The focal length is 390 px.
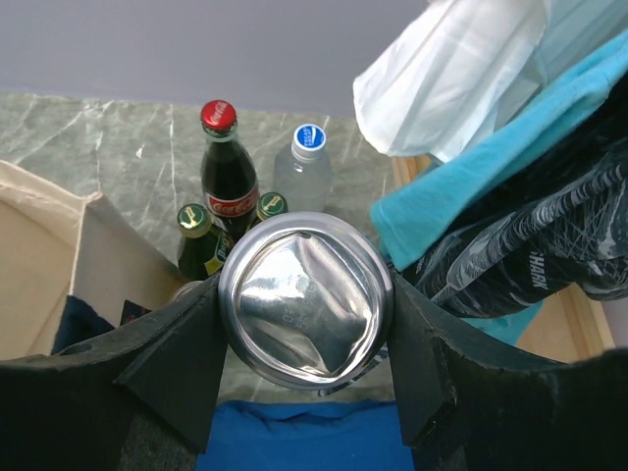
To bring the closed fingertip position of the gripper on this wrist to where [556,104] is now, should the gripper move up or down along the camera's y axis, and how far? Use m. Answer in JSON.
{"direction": "up", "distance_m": 0.076}

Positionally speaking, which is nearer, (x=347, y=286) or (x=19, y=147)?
(x=347, y=286)

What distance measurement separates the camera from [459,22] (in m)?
0.20

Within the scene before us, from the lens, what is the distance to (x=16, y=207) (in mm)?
321

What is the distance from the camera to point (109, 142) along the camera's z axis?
548 mm

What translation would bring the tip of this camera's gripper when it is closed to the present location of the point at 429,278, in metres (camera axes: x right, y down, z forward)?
(0.073, 0.010, 0.093)

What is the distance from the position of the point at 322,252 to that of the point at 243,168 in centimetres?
26.9

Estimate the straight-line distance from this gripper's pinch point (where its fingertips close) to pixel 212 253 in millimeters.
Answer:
246

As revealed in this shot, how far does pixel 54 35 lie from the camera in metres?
0.49

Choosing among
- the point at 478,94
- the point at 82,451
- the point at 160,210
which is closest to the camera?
the point at 82,451

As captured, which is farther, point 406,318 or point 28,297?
point 28,297

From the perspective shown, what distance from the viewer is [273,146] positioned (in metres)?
0.58

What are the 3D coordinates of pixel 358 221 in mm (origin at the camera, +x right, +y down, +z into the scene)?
(53, -17, 555)

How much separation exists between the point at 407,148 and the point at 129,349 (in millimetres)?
214

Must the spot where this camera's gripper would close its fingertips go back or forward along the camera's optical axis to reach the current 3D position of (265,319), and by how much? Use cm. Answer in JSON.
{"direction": "back", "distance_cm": 3.3}

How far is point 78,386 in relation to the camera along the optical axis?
0.190ft

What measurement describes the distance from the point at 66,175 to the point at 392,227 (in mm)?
462

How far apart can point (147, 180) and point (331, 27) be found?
0.32m

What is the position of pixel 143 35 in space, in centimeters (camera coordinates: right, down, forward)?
(-22.7, -25.2, 48.7)

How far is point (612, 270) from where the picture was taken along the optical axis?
0.17m

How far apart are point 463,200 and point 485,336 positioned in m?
0.16

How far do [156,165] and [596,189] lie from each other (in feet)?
1.73

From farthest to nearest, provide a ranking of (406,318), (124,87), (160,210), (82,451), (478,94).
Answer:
1. (124,87)
2. (160,210)
3. (478,94)
4. (406,318)
5. (82,451)

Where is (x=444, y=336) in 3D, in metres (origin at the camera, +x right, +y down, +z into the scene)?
(0.027, 0.023, 0.085)

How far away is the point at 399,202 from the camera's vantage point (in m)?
0.29

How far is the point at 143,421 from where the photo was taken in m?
0.08

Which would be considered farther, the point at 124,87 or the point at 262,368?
the point at 124,87
